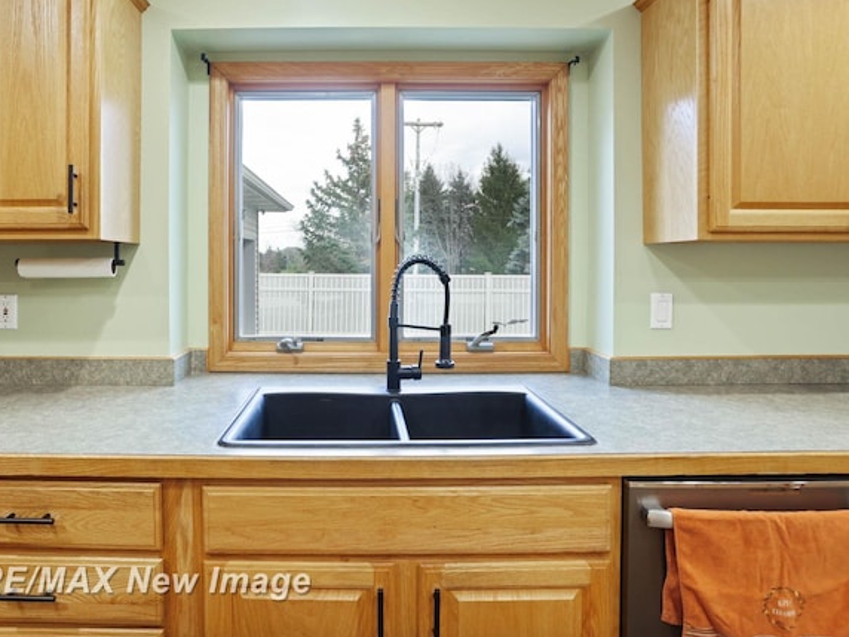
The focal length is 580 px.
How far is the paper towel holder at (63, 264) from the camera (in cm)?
186.4
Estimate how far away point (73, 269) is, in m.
1.81
